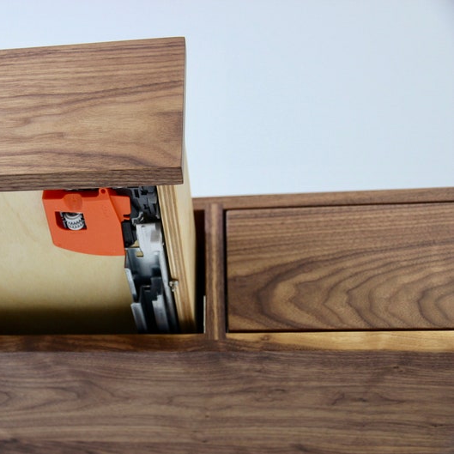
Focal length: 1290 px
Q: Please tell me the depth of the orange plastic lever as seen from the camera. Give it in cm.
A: 91.7 centimeters.
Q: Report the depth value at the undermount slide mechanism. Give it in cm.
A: 93.5 centimeters.
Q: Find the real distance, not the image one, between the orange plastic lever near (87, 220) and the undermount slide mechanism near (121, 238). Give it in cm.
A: 3.3 centimeters.
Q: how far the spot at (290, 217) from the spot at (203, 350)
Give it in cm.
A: 16.4 centimeters.
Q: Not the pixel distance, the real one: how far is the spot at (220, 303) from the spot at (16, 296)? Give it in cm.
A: 16.4 centimeters.
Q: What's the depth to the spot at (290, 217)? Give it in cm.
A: 107.5 centimeters.
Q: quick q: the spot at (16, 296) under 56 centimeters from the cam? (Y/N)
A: N.
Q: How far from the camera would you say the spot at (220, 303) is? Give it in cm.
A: 101.2 centimeters.
